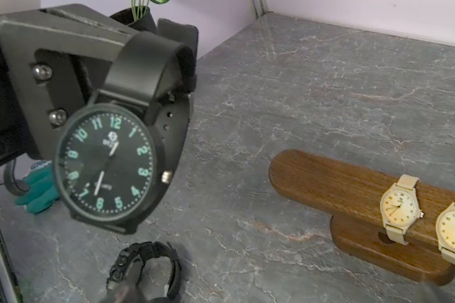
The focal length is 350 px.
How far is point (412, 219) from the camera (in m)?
0.295
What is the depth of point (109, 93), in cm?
12.8
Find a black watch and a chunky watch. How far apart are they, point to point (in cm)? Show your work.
Black watch: at (119, 149), depth ~ 12.4 cm
Chunky watch: at (398, 202), depth ~ 30.4 cm
Difference across the image ~ 17.7 cm
Depth difference = 30.4 - 12.4 = 18.0 cm
Straight-line distance = sqrt(difference across the image**2 + depth difference**2) = sqrt(17.7**2 + 18.0**2) = 25.2 cm
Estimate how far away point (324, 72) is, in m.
0.658
